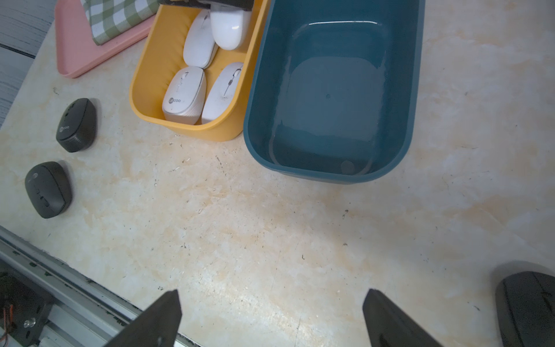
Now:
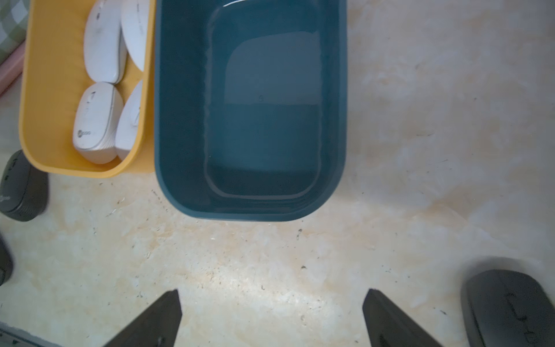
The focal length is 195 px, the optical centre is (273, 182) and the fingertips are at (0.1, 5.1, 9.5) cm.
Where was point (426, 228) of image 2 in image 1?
[465, 227]
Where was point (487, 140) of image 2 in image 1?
[526, 160]
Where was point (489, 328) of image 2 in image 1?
[525, 324]
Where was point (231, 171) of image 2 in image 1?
[292, 150]
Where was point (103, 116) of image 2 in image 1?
[193, 90]
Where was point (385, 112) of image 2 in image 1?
[435, 124]
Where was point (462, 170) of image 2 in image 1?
[502, 182]
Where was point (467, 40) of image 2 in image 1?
[512, 80]
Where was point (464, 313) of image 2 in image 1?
[498, 311]
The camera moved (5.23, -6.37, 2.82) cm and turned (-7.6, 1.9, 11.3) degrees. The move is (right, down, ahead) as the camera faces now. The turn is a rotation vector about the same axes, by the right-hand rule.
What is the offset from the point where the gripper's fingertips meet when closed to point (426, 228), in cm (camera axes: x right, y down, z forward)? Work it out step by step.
In image 1: (465, 227)
Lens distortion: small
Without the rotation = (465, 227) rotated by (7.6, -1.9, -11.3) degrees = (453, 164)
Parallax in y = 164 - 228 = -64 px
Pixels from centre = 164 - 182 = -18 px
Depth = (focal length × move down - pixels from centre × move ahead) / parallax = (195 × (-6.37) - (-18) × 2.82) / (-64) = (-1242.15 - (-50.76)) / (-64) = -1191.39 / (-64) = 18.6 cm
Right of the camera ≈ 14.7 cm
Down from the camera ≈ 4.1 cm
From the fingertips = (right, down, depth) - fingertips = (14.7, 4.1, 18.6) - (0.1, 5.1, 9.5) = (14.6, -1.0, 9.1) cm
Between the fingers? no
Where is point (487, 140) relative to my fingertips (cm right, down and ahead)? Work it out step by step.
In image 1: (526, 160)
Lens distortion: small
Without the rotation = (526, 160) rotated by (7.6, -1.9, -11.3) degrees = (507, 86)
Parallax in y = 86 - 140 = -54 px
Pixels from centre = 86 - 182 = -96 px
Depth = (focal length × move down - pixels from centre × move ahead) / parallax = (195 × (-6.37) - (-96) × 2.82) / (-54) = (-1242.15 - (-270.72)) / (-54) = -971.43 / (-54) = 18.0 cm
Right of the camera ≈ 19.8 cm
Down from the camera ≈ -3.7 cm
From the fingertips = (right, down, depth) - fingertips = (19.8, -3.7, 18.0) - (0.1, 5.1, 9.5) = (19.7, -8.8, 8.5) cm
Between the fingers? no
